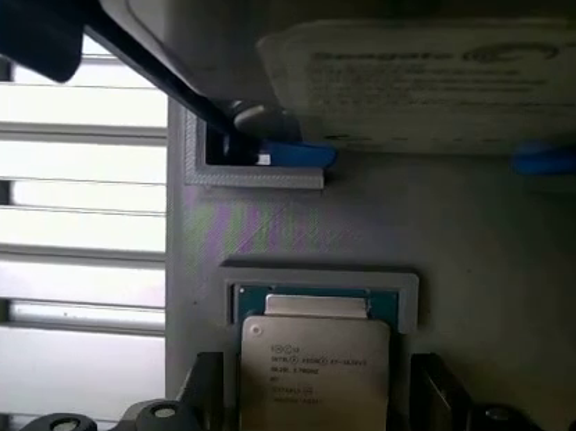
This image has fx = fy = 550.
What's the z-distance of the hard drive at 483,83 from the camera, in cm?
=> 6.1
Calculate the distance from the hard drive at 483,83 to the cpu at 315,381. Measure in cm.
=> 11.3
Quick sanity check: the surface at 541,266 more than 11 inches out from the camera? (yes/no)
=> no
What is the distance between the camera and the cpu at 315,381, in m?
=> 0.154
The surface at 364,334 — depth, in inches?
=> 6.0
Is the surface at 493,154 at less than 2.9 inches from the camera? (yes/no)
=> no
